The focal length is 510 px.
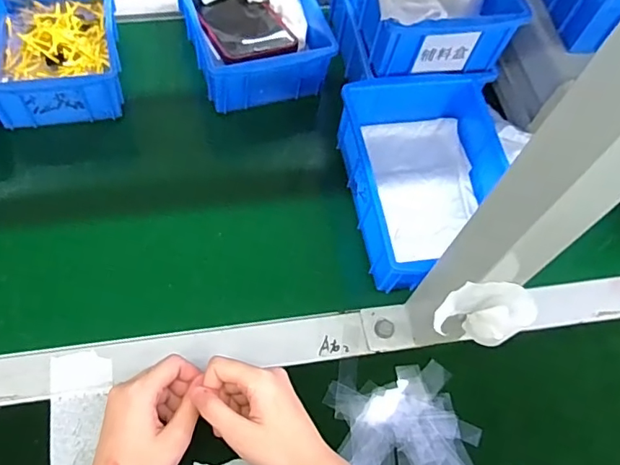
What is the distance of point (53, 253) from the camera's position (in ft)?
1.451

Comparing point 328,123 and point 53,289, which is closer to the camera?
point 53,289

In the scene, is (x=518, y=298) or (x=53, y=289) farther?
(x=53, y=289)

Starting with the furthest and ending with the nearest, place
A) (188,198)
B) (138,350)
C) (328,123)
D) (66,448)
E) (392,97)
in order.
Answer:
(328,123), (392,97), (188,198), (138,350), (66,448)

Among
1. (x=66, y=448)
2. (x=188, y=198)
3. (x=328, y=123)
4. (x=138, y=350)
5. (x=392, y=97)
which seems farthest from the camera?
(x=328, y=123)

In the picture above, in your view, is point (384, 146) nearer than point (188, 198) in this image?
No

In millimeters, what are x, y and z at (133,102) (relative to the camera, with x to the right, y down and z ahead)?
(-198, -142, 576)

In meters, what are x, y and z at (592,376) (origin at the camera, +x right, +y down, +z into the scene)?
(0.246, 0.129, 0.469)

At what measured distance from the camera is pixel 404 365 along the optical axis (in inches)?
17.54

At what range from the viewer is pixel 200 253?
474 mm

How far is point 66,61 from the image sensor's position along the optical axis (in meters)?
0.543

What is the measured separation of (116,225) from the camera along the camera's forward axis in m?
0.462

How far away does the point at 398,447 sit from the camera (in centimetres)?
40.7

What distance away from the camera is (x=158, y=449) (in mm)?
335

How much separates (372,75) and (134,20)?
29.1cm

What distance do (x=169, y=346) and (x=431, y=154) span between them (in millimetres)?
326

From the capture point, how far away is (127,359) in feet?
1.331

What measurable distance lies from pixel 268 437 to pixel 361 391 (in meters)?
0.110

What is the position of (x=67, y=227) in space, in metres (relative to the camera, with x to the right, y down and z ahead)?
(-0.225, -0.005, 0.456)

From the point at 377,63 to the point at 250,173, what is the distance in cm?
16.1

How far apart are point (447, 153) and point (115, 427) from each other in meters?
0.411

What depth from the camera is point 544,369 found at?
0.466 metres

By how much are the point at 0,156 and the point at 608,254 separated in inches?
27.19
